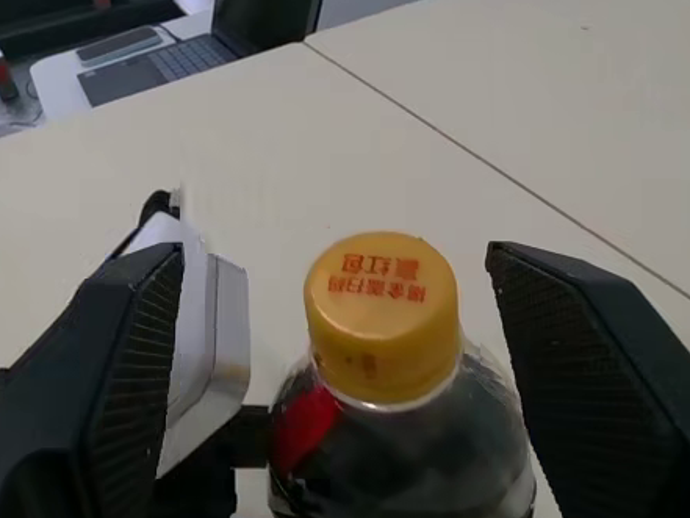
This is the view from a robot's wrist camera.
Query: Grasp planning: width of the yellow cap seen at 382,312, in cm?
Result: 2.6 cm
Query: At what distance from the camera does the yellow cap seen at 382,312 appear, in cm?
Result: 10.4 cm
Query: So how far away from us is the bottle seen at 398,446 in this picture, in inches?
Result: 4.8 in
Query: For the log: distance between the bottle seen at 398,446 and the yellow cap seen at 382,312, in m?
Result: 0.034 m
